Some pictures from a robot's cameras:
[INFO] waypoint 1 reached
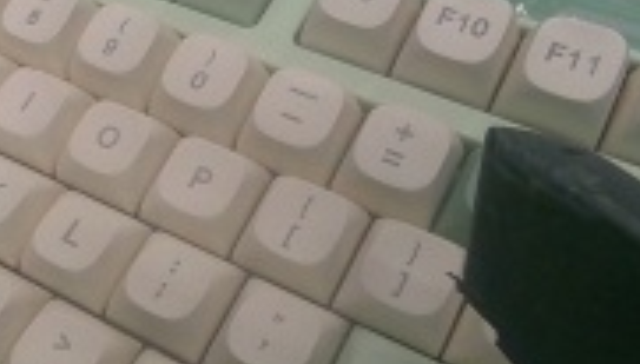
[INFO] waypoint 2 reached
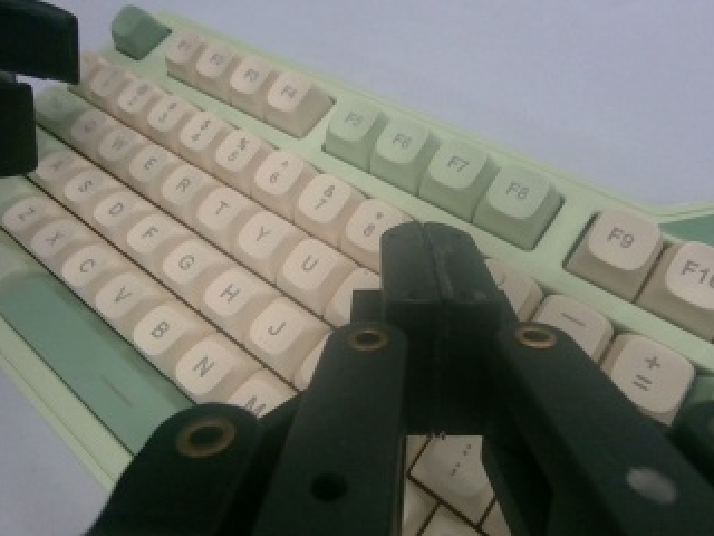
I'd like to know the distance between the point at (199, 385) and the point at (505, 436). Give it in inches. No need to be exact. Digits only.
3
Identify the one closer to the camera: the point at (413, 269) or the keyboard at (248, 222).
point at (413, 269)
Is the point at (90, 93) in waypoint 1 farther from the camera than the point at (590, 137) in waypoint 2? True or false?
False.
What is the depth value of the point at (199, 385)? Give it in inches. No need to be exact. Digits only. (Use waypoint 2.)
5
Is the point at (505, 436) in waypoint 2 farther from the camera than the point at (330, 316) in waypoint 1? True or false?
False.
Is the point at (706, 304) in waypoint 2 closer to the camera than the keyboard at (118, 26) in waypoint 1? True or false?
True.
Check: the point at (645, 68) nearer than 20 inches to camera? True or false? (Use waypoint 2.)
True.
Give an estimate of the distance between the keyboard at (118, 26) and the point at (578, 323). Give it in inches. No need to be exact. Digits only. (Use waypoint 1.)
4
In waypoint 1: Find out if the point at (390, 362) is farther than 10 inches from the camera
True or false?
False.
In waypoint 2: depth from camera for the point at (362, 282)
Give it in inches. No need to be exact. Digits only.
5
